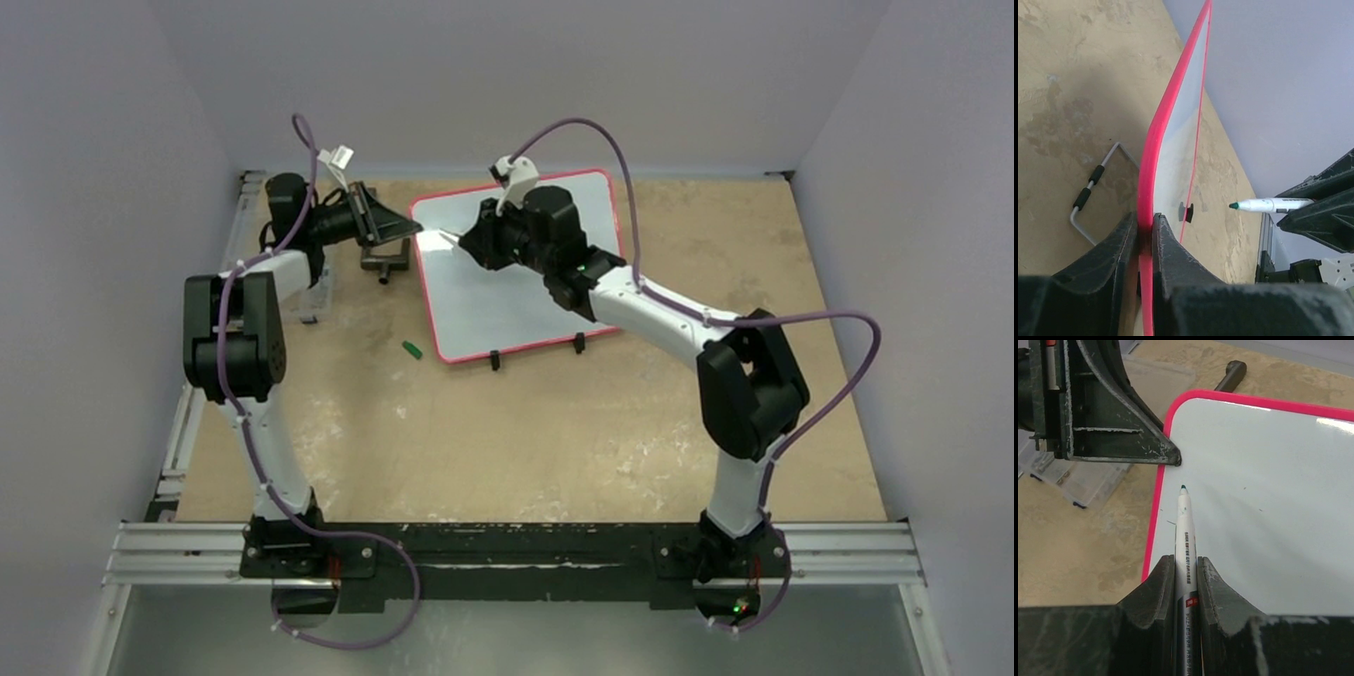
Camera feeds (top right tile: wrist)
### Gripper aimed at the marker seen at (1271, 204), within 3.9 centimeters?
No.

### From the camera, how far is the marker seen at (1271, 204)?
19.1 centimeters.

